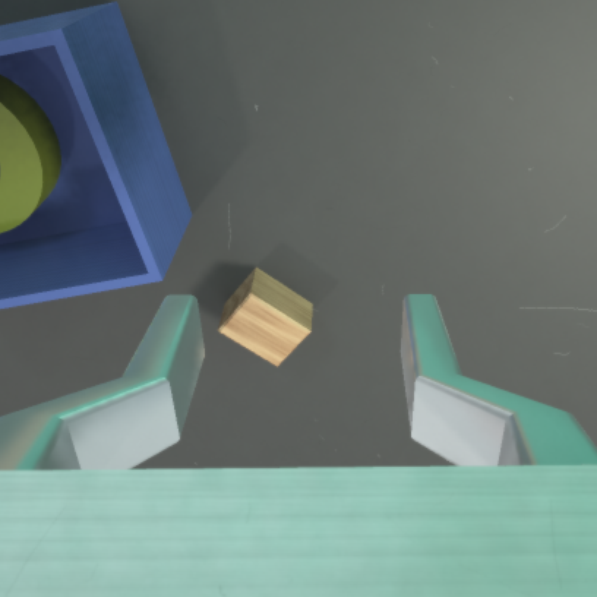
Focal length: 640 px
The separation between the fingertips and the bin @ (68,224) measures 16.6 cm.
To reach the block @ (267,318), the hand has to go left.
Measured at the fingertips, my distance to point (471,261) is 15.3 cm.
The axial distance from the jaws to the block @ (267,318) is 10.1 cm.
